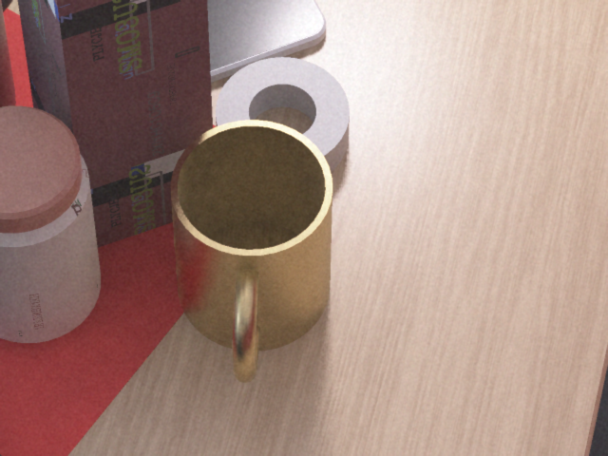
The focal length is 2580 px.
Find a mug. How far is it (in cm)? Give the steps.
Location: (252, 210)
Endpoints: (251, 121), (251, 380)
Span in the image = 380 - 121 = 259 px
Real span ≈ 11.4 cm
Depth = focal length · real span / span in the image = 2580 · 11.4 / 259 = 113.6 cm
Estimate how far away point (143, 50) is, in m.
1.087
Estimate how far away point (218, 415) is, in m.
1.153
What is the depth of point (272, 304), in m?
1.137
